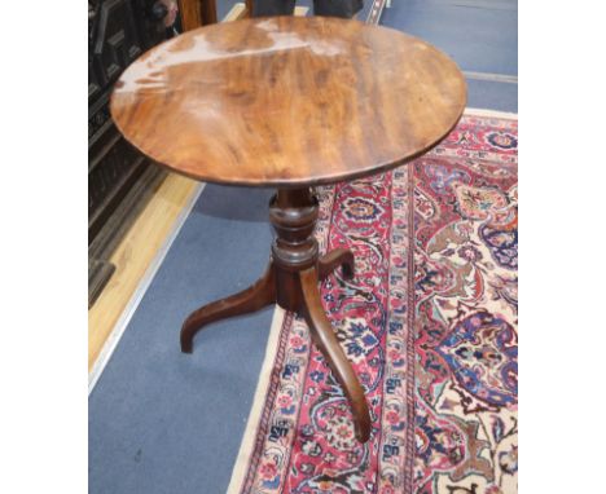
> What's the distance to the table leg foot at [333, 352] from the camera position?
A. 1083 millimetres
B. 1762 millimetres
B
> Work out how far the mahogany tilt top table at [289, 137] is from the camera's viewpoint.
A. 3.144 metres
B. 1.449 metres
B
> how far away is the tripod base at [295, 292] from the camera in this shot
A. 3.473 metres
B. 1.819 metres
B
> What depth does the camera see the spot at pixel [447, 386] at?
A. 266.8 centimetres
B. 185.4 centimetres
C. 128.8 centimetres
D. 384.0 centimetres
B
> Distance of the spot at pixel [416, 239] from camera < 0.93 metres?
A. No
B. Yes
A
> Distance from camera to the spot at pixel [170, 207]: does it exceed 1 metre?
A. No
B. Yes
B
